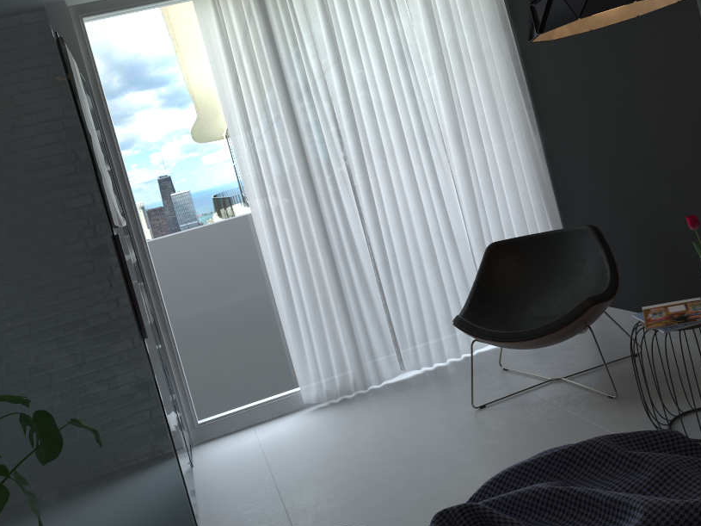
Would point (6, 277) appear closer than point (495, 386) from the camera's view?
Yes

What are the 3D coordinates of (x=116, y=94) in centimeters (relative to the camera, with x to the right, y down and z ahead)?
(-130, -94, 419)

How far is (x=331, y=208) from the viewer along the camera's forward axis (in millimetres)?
4366

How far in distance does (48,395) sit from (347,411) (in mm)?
1705

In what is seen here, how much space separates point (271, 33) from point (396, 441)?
229 cm

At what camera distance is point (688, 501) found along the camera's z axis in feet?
4.09

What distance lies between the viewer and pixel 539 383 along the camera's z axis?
380 centimetres

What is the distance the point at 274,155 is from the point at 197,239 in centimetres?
66

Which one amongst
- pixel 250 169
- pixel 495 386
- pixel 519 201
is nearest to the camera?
pixel 495 386

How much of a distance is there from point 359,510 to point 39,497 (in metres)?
1.25

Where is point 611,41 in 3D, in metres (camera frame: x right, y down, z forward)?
(1.29, -1.10, 3.70)

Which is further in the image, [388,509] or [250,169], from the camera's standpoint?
[250,169]

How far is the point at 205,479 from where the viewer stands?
12.5 feet

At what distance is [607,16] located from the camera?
2953mm

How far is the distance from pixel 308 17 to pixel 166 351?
6.73 ft

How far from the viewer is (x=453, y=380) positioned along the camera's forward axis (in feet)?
14.0

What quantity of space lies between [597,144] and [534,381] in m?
1.32

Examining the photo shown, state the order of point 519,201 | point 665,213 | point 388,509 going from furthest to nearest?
1. point 519,201
2. point 665,213
3. point 388,509

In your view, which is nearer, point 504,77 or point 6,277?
point 6,277

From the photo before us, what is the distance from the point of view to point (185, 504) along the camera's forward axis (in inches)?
125

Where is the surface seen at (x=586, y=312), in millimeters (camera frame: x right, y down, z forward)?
(1030, 212, 3336)

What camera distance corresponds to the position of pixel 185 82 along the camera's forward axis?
14.0 feet

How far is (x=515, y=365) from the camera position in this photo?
422 cm
